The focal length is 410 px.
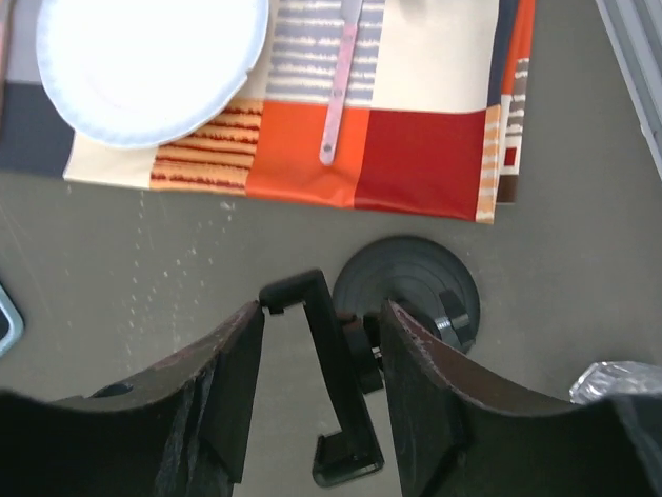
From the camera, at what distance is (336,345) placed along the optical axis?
5.90 inches

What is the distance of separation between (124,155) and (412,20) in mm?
275

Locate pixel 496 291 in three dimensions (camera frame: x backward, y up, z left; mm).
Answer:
(-310, -32, -125)

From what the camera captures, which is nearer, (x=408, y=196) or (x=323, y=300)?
(x=323, y=300)

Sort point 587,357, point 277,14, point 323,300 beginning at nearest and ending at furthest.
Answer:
point 323,300, point 587,357, point 277,14

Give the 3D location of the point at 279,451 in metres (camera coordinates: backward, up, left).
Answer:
(-0.333, -0.165, 0.042)

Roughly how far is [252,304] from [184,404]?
7.1cm

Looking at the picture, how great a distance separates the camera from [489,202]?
293mm

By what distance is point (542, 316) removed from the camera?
0.303 meters

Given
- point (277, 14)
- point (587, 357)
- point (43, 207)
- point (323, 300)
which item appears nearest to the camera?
point (323, 300)

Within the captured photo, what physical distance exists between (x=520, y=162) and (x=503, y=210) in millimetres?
38

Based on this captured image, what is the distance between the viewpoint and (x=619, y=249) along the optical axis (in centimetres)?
29.7

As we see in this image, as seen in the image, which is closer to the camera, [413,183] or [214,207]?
[413,183]

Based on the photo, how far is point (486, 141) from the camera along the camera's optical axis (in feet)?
0.977

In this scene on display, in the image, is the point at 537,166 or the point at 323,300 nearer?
the point at 323,300

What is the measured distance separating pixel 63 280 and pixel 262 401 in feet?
0.721

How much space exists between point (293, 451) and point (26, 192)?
1.141 feet

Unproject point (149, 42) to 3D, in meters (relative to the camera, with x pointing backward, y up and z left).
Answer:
(-0.358, 0.179, 0.158)

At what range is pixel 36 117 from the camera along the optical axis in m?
0.397

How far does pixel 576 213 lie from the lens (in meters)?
0.303

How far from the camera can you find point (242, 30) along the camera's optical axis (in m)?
0.328

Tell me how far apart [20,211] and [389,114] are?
0.360m

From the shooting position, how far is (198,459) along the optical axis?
7.6 centimetres
